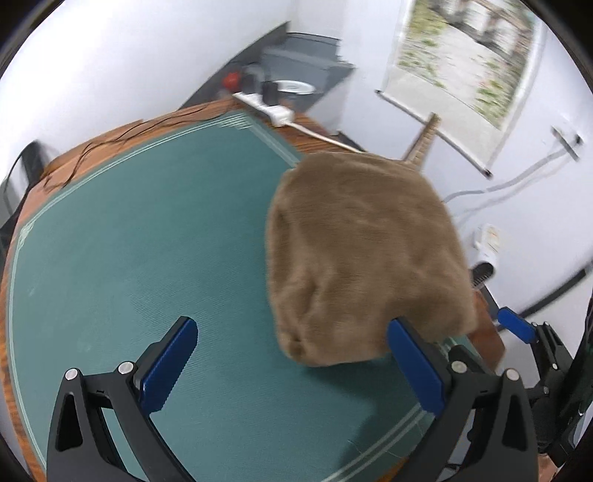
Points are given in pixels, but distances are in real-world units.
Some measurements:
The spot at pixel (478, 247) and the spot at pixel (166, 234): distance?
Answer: 82.1 cm
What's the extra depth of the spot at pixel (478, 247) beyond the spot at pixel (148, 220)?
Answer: 20.8 cm
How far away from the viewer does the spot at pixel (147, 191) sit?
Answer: 38.3 cm
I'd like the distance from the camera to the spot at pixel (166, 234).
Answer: 32.7 cm
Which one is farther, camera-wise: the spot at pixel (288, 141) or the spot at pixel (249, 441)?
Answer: The spot at pixel (288, 141)
